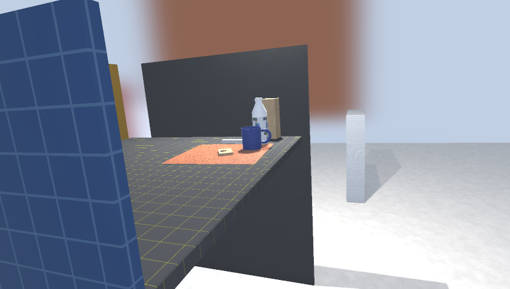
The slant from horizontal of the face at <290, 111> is 90 deg.
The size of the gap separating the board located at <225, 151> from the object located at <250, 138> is 5 centimetres.
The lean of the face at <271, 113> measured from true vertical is 0 deg.
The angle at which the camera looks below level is 11 deg.
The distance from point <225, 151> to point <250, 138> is 10 centimetres.
